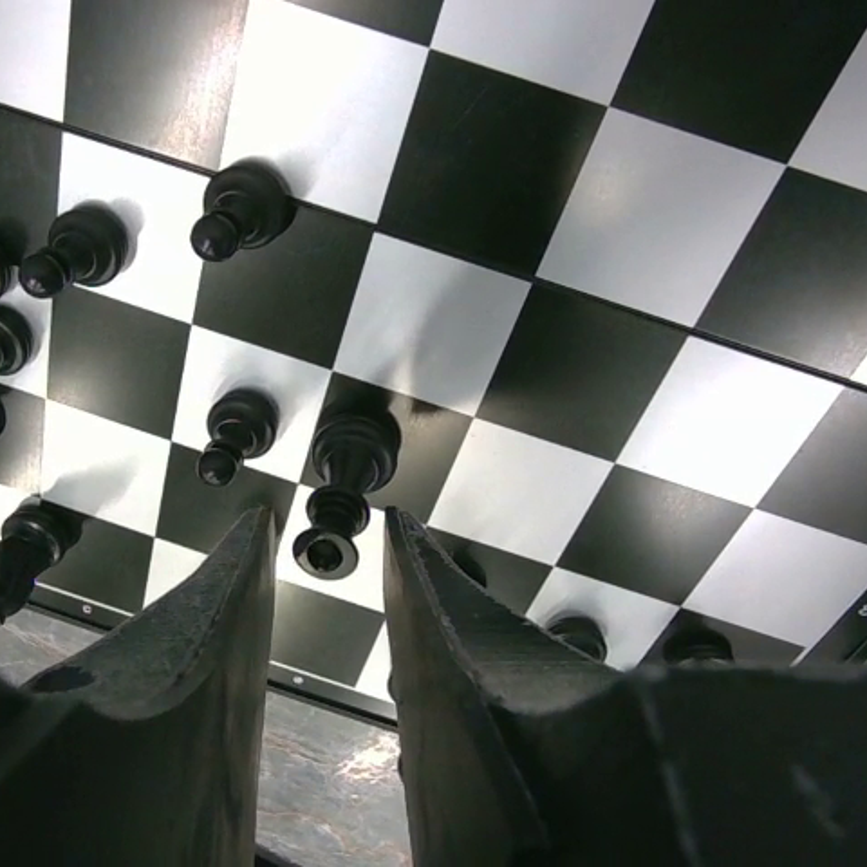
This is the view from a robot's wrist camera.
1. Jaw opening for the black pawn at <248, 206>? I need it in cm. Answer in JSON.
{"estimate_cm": 1.5}
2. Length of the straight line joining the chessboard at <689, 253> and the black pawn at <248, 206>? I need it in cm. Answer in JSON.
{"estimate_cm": 8.1}
